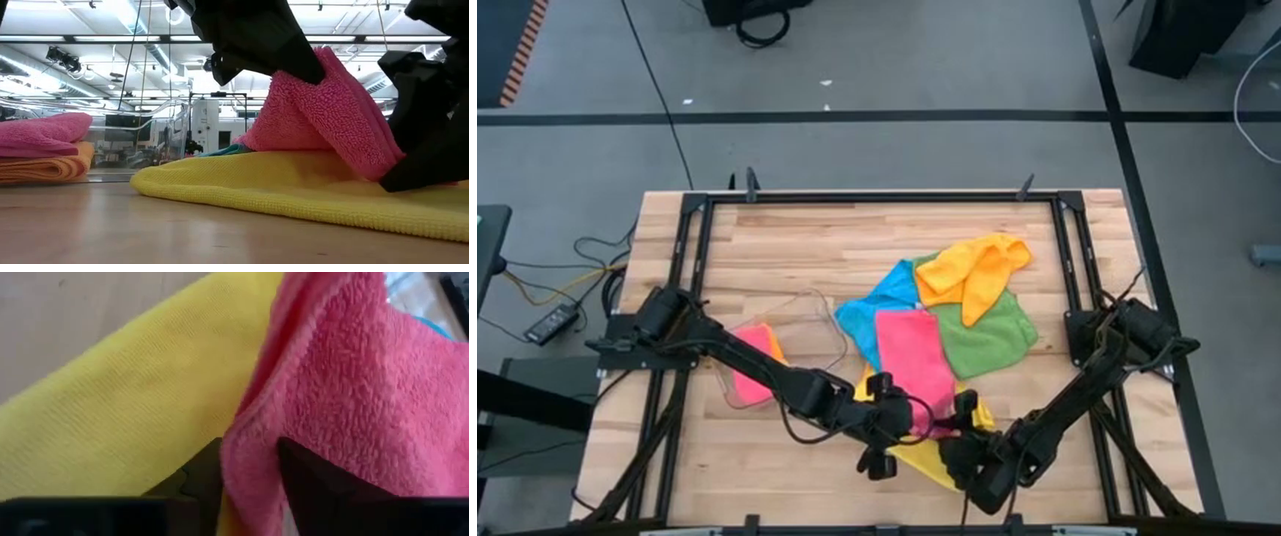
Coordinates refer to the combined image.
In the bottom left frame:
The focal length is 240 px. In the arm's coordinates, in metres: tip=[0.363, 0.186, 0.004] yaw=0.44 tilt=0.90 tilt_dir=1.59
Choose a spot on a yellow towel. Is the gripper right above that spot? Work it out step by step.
Yellow towel: pixel (139, 389)
Going straight down, the gripper lands at: (255, 445)
Gap right in the image: about -0.053 m
Gap up in the image: about 0.022 m
Image right, in the arm's axes = (cos(yaw), sin(yaw)) = (cos(0.44), sin(0.44)) = (0.905, 0.426)
Image up, in the arm's axes = (-sin(yaw), cos(yaw)) = (-0.426, 0.905)
Move = gap right * image right + gap up * image up = -0.053 * (0.905, 0.426) + 0.022 * (-0.426, 0.905) = (-0.057, -0.003) m
New position = tip + move = (0.363, 0.186) + (-0.057, -0.003) = (0.306, 0.183) m
Distance to move = sqrt((-0.057)^2 + (-0.003)^2) = 0.057 m
Lined up (within 0.02 m)? 0.057 >= 0.02, so no
